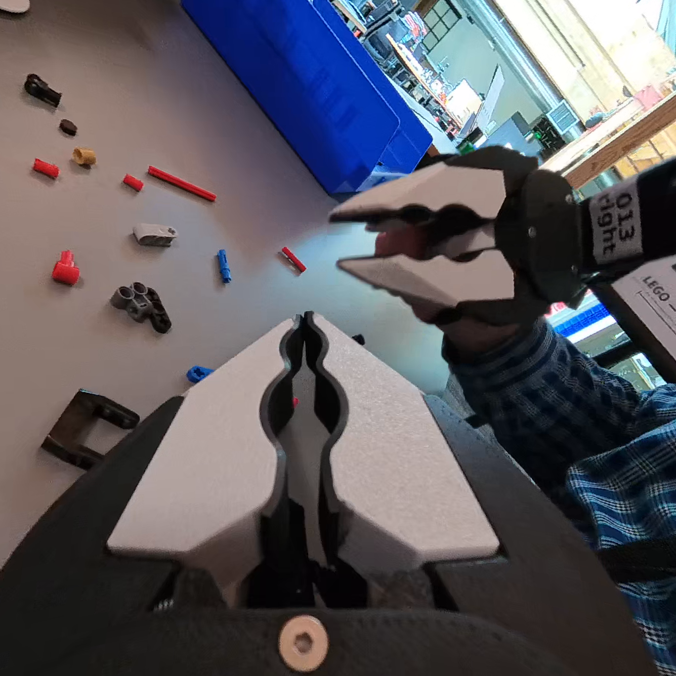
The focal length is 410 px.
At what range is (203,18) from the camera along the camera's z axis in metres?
0.45

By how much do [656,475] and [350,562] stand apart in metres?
0.29

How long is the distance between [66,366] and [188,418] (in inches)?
3.54

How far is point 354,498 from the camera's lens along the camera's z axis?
7.0 cm

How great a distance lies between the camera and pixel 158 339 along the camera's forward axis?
0.596ft

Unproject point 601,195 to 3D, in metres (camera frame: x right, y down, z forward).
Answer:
(0.143, -0.077, 0.241)

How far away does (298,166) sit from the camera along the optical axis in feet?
1.49

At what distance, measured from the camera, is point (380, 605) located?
6.0 centimetres

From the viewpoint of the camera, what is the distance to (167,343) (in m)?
0.18

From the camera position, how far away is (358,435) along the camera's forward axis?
0.08 metres

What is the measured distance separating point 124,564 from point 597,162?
4.34 m

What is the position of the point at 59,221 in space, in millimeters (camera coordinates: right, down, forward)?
(-126, -52, 178)

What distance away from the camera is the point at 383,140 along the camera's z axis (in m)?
0.42

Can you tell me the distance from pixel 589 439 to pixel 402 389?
335mm

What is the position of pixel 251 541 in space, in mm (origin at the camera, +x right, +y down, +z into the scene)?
(-15, 35, 66)

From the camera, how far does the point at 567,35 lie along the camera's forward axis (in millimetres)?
5323
